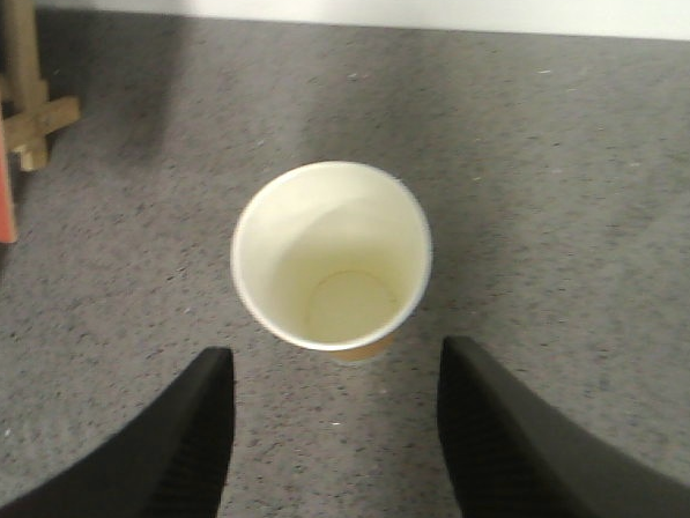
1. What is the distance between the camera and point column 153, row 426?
roughly 84mm
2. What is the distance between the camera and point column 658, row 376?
roughly 349mm
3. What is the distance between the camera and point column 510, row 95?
roughly 427mm
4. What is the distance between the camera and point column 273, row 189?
roughly 269mm
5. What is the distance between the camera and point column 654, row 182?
roughly 392mm
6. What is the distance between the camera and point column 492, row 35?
roughly 450mm
